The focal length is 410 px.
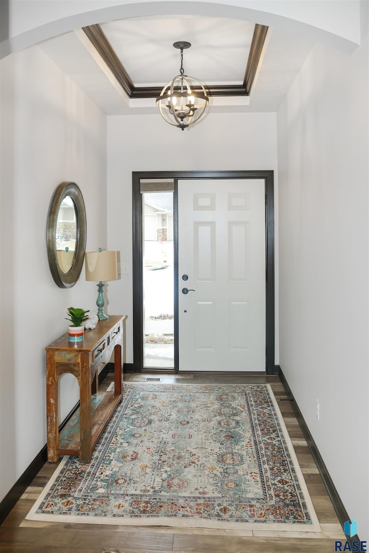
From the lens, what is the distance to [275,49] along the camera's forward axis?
2.80 m

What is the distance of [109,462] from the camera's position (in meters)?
2.68

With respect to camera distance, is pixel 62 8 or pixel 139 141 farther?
pixel 139 141

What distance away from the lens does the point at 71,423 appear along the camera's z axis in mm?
3016

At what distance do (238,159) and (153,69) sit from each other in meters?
1.27

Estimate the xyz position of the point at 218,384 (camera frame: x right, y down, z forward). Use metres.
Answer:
(0.34, 1.08, 4.14)

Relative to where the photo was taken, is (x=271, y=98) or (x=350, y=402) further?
(x=271, y=98)

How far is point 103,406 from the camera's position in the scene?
334cm

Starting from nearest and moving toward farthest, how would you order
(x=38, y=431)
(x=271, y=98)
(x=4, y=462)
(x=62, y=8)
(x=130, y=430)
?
(x=62, y=8), (x=4, y=462), (x=38, y=431), (x=130, y=430), (x=271, y=98)

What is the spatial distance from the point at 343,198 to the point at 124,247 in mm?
2790

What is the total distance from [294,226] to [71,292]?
1911 mm

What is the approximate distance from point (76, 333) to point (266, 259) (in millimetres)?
2346

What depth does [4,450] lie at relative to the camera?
86.5 inches

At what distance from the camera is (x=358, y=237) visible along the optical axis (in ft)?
6.10

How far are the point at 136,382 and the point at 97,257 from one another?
61.3 inches

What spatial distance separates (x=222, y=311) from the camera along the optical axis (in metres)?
4.43

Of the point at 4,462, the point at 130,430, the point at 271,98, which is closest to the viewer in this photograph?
the point at 4,462

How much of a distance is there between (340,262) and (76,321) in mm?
1695

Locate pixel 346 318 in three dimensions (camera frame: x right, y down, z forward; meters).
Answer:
(0.80, 0.21, 2.05)

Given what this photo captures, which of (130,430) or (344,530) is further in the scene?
(130,430)

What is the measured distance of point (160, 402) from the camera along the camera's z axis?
12.0ft

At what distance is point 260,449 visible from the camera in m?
2.82

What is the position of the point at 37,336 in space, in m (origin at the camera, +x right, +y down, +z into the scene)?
(-0.94, 0.38, 2.64)
